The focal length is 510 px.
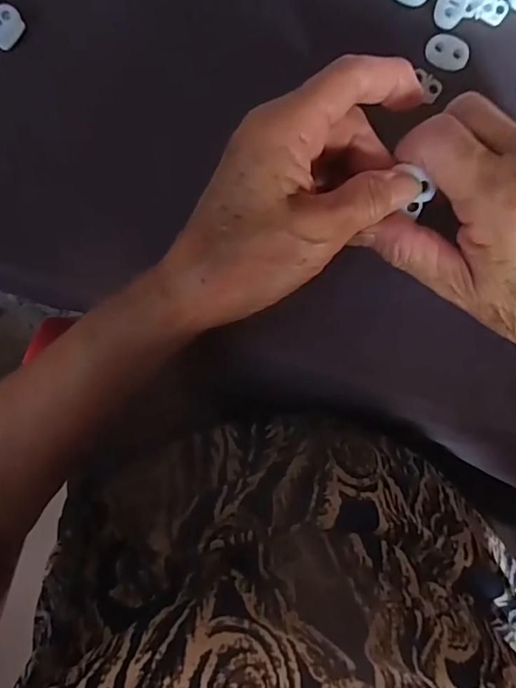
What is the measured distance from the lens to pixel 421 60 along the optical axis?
27.8 centimetres

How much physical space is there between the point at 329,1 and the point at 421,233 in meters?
0.148

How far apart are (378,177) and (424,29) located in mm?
119

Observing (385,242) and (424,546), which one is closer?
(385,242)

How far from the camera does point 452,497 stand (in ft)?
1.058

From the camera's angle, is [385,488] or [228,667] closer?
[228,667]

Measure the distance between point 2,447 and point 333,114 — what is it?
0.670 ft

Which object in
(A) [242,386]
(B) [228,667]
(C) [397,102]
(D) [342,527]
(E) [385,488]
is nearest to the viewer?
(B) [228,667]

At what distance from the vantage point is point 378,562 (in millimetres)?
255

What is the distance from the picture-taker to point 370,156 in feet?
0.763

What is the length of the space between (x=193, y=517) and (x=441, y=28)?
0.296m

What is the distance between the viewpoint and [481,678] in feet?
0.738

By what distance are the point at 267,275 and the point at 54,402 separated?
0.113 meters

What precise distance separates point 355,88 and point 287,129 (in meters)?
0.037

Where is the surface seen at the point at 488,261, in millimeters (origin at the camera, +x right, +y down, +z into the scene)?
(95, -34, 215)

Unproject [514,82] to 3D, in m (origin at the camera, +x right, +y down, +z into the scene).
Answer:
(0.138, -0.141, 0.281)

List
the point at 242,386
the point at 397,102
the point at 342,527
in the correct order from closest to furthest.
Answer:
the point at 397,102 < the point at 342,527 < the point at 242,386

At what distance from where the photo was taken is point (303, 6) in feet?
0.912

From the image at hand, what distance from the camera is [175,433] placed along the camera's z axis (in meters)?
0.331

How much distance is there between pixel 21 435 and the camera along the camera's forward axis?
9.00 inches

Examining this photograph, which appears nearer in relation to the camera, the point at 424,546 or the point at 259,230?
the point at 259,230

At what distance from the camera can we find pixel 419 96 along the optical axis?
0.735 ft

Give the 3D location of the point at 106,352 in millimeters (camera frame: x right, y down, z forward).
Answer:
(-64, 4, 210)
